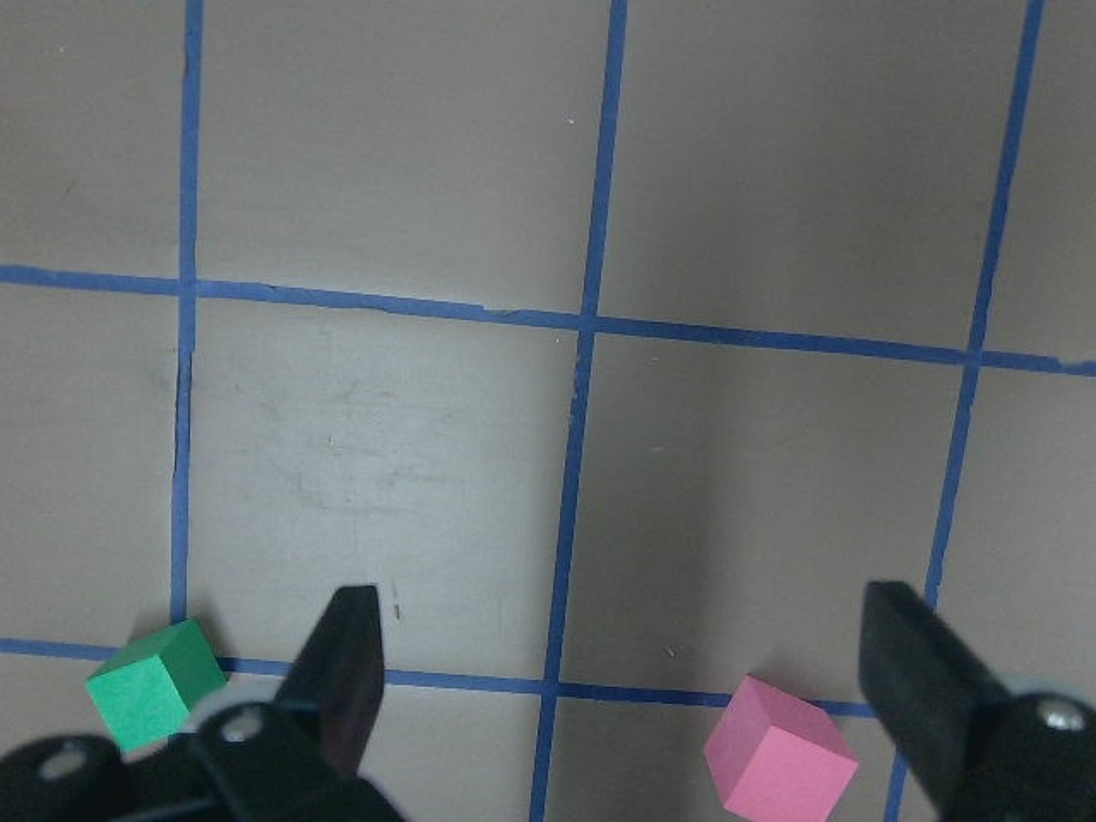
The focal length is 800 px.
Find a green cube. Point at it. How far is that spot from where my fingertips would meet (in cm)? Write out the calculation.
Where the fingertips would meet: at (619, 602), depth: about 15.9 cm
Green cube: at (146, 689), depth: about 45.5 cm
Ahead = object depth - fingertip depth = 45.5 - 15.9 = 29.6 cm
Right of the fingertips: about -24.8 cm
Down from the fingertips: about 12.2 cm
Total distance = sqrt(ahead^2 + right^2 + down^2) = sqrt(29.6^2 + (-24.8)^2 + 12.2^2) = 40.5 cm
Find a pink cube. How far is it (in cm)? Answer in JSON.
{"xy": [781, 762], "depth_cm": 46.9}
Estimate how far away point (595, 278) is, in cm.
47.5
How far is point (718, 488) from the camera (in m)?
0.498
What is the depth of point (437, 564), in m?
0.499
